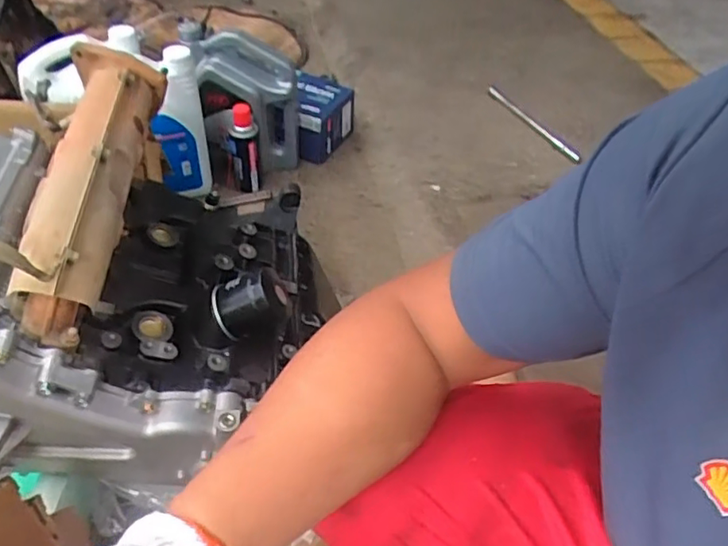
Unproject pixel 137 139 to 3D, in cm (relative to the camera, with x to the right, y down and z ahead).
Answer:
(-26.4, -15.6, 66.2)

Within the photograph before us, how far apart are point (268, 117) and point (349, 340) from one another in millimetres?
931

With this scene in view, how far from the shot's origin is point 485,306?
330 millimetres

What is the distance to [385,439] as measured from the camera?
35.7 centimetres

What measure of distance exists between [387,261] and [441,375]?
727 millimetres

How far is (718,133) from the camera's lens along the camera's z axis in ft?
0.769

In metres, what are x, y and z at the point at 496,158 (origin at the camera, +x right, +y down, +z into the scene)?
(0.284, -0.247, 1.258)

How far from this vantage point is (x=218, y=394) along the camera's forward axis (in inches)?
23.61

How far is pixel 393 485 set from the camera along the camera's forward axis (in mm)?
384

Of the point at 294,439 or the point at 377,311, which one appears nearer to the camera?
the point at 294,439

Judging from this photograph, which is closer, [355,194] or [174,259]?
[174,259]

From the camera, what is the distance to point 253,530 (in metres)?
0.299

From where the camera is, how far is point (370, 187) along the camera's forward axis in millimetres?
1240

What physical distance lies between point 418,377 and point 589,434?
16.5cm

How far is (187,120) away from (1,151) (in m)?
0.450

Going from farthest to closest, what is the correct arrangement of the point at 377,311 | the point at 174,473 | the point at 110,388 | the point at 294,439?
the point at 174,473
the point at 110,388
the point at 377,311
the point at 294,439

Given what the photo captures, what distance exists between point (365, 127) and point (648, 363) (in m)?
1.190

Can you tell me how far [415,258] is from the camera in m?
1.097

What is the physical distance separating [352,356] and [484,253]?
10.1 cm

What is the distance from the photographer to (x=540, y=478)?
1.344 feet

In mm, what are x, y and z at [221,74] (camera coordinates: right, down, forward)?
(-286, -397, 1141)

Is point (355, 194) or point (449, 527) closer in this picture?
point (449, 527)

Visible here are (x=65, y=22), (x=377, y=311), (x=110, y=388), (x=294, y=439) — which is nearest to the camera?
(x=294, y=439)
